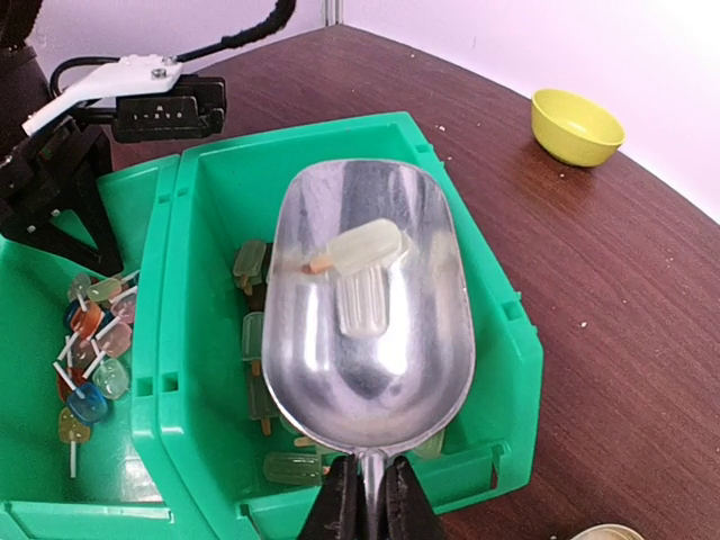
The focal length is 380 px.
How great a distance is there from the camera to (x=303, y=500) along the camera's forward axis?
10.9 centimetres

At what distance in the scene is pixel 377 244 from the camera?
12.0cm

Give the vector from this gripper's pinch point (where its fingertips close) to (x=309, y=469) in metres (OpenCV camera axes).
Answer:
(-0.026, 0.033, 0.057)

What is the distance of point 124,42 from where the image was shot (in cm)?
41.1

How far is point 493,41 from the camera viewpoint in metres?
0.47

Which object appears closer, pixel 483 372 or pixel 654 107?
pixel 483 372

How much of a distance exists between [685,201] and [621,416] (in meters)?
0.33

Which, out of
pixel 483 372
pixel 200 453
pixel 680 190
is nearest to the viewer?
pixel 200 453

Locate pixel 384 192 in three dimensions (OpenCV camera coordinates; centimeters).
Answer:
(0.7, -2.6, 13.3)

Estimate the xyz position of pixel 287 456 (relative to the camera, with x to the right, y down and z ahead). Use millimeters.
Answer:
(-35, 83, 152)

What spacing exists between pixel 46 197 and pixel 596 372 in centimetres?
33.8

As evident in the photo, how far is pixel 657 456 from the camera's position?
0.18 m

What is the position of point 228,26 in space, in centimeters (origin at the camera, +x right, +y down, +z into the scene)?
(-22.8, -40.2, 52.1)

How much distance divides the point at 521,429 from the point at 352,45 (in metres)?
0.60

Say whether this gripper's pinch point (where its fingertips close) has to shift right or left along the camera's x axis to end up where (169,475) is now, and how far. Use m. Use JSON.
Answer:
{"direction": "left", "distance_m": 0.064}

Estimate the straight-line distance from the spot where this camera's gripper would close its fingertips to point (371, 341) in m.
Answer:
0.04

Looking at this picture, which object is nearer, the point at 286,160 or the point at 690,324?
the point at 286,160

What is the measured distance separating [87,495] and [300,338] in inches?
6.52

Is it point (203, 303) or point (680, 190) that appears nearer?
point (203, 303)

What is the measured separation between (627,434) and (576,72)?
0.43 m

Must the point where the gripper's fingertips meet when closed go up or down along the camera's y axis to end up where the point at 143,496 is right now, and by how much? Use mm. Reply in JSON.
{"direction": "down", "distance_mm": 58}

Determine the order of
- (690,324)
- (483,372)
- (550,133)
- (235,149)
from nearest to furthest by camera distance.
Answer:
(483,372) → (235,149) → (690,324) → (550,133)

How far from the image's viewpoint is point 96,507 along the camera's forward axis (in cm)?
10.2

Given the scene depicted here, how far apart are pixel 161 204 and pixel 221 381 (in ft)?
0.27

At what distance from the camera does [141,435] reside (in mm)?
93

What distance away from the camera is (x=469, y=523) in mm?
171

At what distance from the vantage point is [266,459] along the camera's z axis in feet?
0.50
